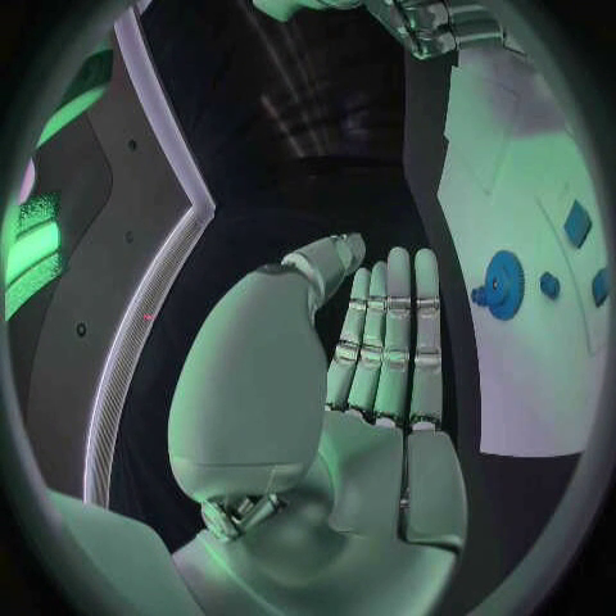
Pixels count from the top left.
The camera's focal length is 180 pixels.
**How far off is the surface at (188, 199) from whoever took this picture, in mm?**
1128

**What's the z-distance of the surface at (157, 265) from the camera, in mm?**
1039

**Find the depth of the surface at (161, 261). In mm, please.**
1058

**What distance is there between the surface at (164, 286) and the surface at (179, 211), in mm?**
502

